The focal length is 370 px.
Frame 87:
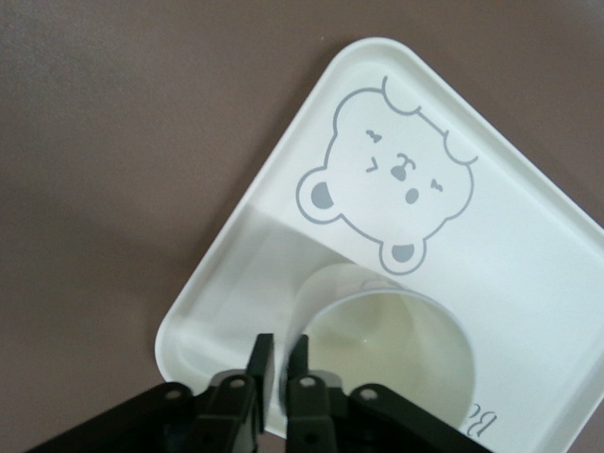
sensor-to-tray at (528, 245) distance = 25 centimetres
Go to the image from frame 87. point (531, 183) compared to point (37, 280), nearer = point (37, 280)
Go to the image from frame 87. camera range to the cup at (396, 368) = 20 centimetres
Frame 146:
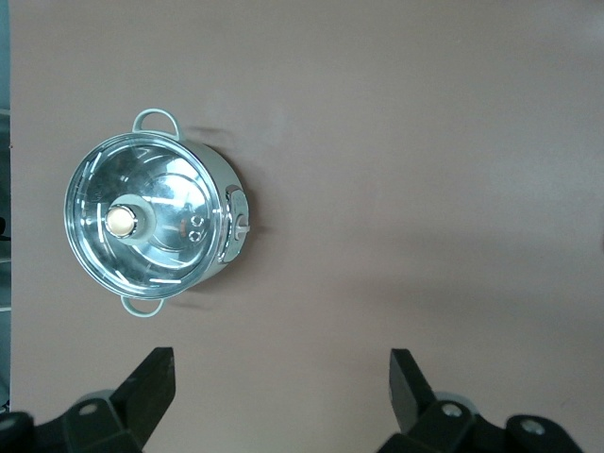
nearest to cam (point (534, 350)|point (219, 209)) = point (219, 209)
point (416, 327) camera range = 63 centimetres
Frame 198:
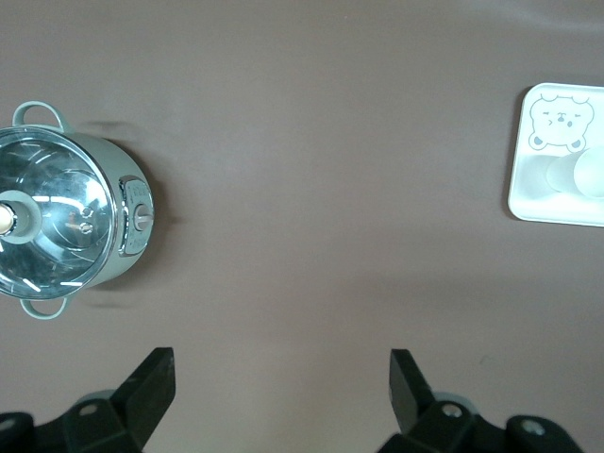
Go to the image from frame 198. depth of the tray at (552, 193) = 60 centimetres
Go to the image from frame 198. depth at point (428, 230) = 62 centimetres
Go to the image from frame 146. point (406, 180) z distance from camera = 61 centimetres
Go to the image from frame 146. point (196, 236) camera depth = 57 centimetres
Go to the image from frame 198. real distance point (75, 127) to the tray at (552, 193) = 81 centimetres
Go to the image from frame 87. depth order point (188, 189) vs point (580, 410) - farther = point (580, 410)
